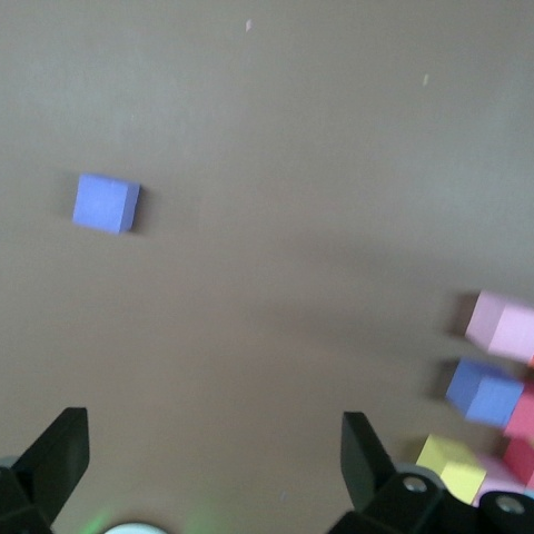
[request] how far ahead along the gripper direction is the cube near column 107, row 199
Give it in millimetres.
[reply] roughly 360 mm
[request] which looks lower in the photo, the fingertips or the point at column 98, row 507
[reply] the point at column 98, row 507
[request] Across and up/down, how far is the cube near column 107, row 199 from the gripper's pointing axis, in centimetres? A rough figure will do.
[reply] left: 15 cm and up: 12 cm
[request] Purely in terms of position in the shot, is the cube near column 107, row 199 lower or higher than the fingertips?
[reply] higher
